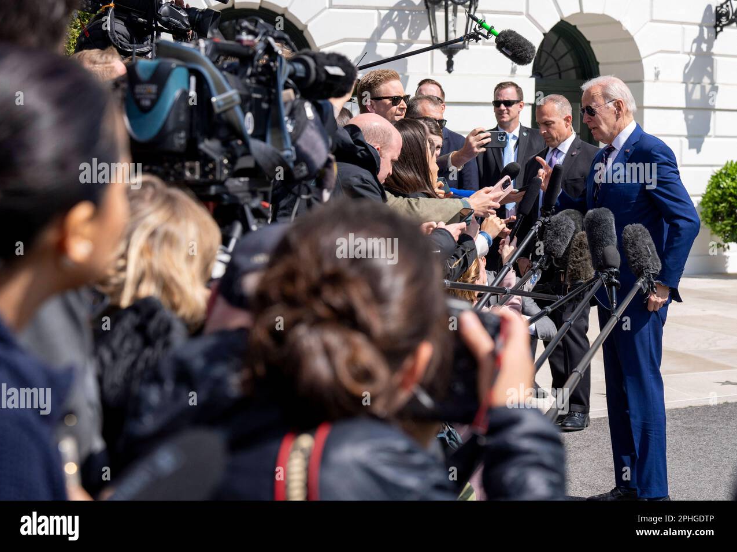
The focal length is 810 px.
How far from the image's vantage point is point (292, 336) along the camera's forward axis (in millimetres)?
1178

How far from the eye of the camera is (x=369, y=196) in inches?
123

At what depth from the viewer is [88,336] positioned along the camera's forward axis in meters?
1.53

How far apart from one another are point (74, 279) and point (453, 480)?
0.90 m

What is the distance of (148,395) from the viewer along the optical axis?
1359 mm

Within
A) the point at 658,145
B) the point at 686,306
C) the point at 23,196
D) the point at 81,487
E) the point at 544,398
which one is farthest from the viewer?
the point at 686,306

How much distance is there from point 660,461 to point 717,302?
257 inches

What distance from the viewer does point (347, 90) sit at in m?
2.48

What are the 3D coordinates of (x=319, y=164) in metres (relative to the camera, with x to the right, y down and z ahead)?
(-0.14, -0.32, 2.35)

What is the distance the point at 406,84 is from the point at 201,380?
931 centimetres

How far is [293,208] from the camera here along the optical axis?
2541 millimetres

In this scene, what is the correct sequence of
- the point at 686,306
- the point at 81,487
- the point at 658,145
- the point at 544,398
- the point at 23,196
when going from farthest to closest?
the point at 686,306, the point at 544,398, the point at 658,145, the point at 81,487, the point at 23,196

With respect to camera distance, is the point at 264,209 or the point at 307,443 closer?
the point at 307,443

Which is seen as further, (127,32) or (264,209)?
(127,32)

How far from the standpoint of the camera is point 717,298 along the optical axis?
10133mm

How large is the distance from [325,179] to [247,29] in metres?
0.51

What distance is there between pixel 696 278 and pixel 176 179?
36.5 ft

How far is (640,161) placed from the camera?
4.15m

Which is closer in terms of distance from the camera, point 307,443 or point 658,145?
point 307,443

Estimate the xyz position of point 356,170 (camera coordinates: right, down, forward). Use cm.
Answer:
(-5, -41, 315)

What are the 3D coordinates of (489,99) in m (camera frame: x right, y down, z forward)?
(1.60, -2.33, 10.65)

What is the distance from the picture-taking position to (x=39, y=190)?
1.06 metres
